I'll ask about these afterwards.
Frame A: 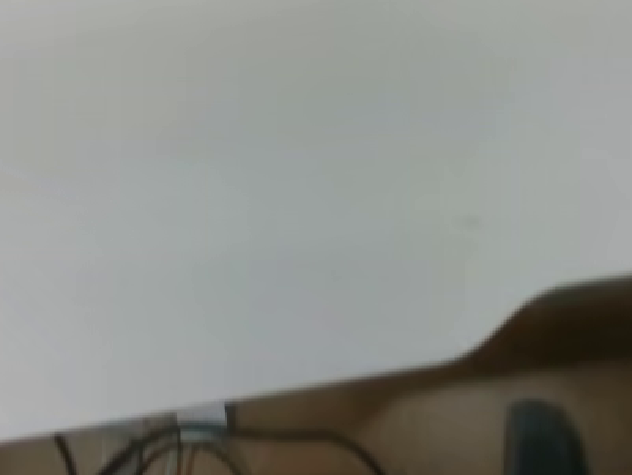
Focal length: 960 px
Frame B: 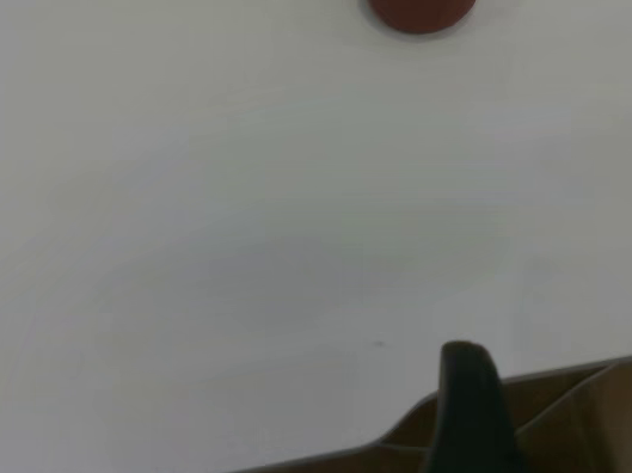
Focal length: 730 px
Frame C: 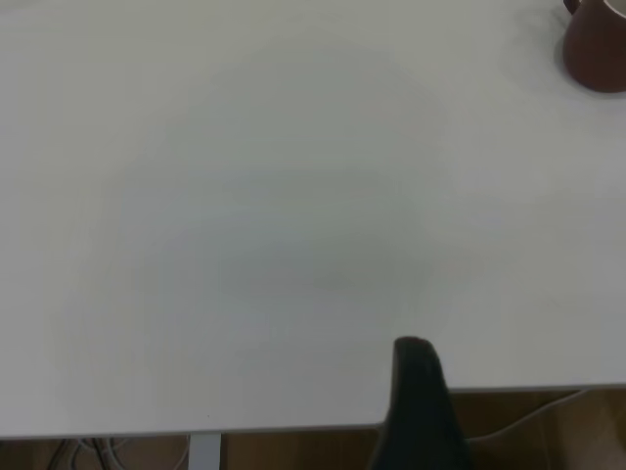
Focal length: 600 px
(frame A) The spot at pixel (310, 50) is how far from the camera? 46.3cm
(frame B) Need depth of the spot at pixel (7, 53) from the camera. 58.2cm
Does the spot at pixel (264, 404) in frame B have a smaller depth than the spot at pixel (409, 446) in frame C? no
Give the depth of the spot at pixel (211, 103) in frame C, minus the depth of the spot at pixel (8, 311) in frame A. 11.9cm
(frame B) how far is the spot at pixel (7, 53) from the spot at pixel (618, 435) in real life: 122.5cm
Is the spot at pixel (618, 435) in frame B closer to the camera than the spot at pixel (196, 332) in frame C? no
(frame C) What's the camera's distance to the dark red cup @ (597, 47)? 52.8cm
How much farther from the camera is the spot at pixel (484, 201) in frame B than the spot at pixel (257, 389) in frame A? 7.2cm
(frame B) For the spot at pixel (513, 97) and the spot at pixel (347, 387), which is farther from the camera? the spot at pixel (513, 97)
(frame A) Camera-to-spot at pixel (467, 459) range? 107.6cm
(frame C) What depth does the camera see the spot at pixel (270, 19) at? 61.9cm
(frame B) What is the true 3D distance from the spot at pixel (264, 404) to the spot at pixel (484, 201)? 20.7cm
